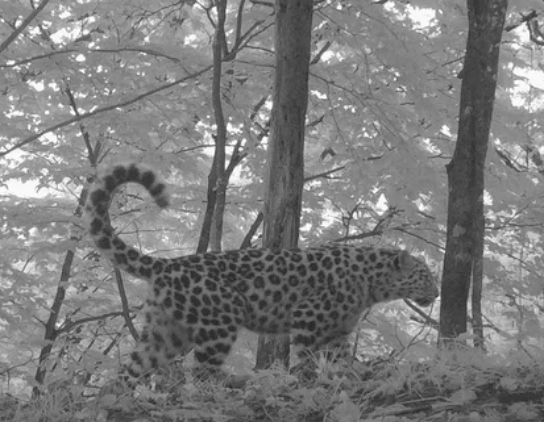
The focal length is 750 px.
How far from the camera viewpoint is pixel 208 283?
701 centimetres

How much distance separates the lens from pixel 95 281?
15254 millimetres

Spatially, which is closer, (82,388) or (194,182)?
(82,388)

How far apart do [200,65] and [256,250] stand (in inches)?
223

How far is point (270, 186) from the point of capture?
8230mm

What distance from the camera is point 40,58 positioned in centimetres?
1142

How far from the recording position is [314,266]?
737cm

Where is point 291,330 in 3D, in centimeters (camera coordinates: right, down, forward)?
(19, 116, 729)

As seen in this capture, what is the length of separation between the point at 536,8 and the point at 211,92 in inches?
217

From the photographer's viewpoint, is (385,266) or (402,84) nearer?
(385,266)

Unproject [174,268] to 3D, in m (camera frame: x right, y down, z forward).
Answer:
(-0.89, 0.53, 7.01)

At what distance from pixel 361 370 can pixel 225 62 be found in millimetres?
7945

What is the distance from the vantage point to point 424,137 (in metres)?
12.9

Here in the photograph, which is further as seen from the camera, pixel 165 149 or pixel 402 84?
pixel 165 149

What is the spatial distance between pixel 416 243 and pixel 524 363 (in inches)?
395

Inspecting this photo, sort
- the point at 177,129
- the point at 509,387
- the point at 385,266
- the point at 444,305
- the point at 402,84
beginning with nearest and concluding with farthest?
the point at 509,387
the point at 444,305
the point at 385,266
the point at 402,84
the point at 177,129

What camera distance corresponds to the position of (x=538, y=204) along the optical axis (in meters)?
12.8

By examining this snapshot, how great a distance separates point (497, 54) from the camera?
764 centimetres

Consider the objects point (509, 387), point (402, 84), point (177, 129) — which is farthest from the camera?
point (177, 129)

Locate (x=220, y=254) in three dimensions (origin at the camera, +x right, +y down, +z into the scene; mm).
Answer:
(-488, 417, 7294)

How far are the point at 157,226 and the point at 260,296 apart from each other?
42.0 feet

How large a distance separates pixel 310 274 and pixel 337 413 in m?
3.91

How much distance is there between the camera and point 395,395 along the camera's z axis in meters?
3.87
